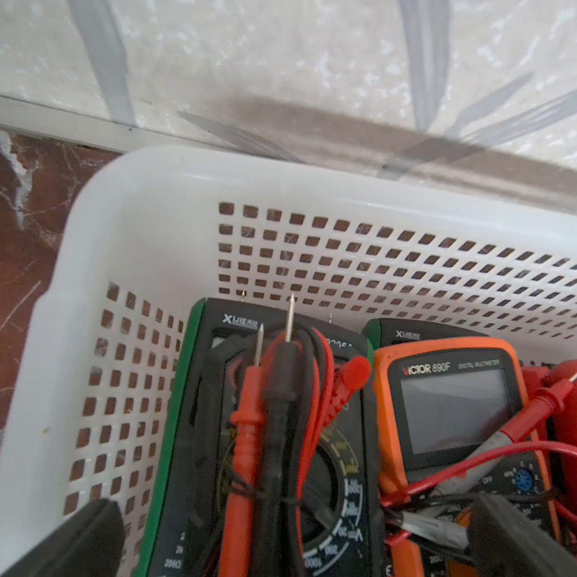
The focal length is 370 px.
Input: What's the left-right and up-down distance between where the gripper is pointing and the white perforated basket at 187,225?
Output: left: 4.8cm, up: 4.6cm
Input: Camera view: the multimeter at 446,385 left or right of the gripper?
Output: right
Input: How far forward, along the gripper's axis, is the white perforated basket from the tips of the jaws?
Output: 10.1cm
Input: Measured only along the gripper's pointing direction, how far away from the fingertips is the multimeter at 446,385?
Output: 8.1cm
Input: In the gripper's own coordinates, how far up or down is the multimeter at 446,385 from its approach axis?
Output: down: 2.3cm
